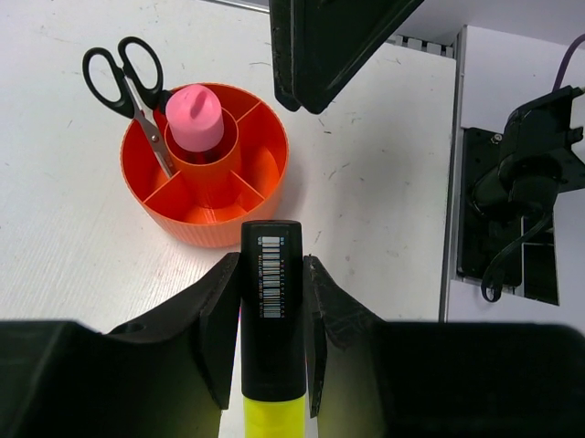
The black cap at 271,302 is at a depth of 13.9 cm.
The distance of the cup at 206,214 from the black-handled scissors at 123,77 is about 14.9 cm.
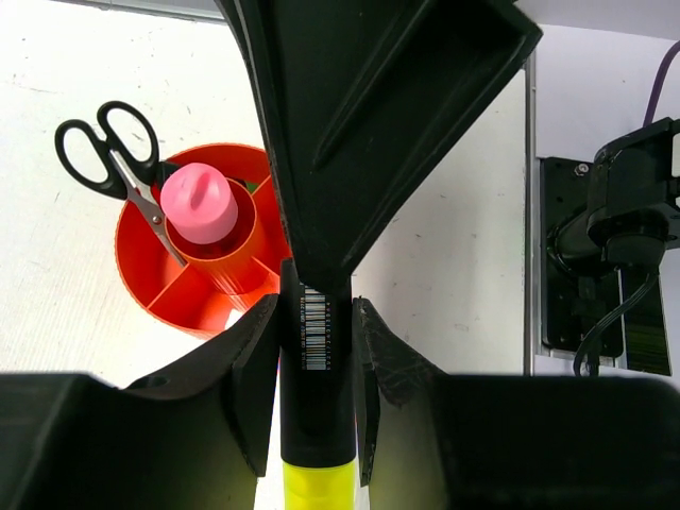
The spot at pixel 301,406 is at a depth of 14.2 cm.
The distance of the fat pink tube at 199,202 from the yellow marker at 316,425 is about 15.3 cm.
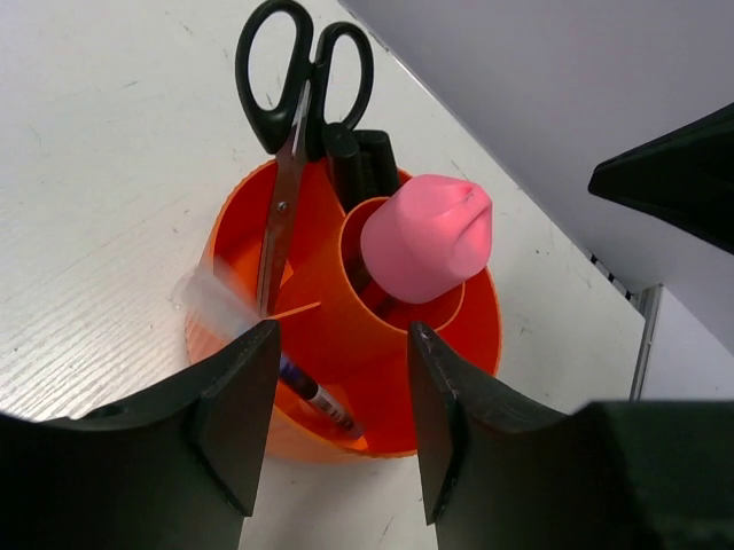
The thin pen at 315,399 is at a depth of 19.5 cm.
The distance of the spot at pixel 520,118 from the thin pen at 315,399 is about 40.9 cm.
